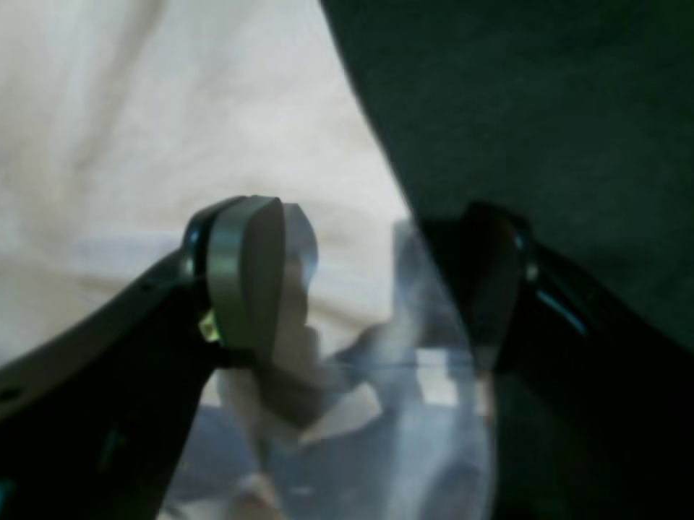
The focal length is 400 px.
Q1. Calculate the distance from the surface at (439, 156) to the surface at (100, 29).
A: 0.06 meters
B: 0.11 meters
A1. B

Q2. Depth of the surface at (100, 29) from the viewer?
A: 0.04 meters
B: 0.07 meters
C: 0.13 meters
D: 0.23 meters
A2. C

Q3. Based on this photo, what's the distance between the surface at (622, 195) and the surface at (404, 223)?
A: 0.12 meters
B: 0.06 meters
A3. B

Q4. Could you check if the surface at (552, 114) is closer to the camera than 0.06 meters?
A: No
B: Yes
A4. A

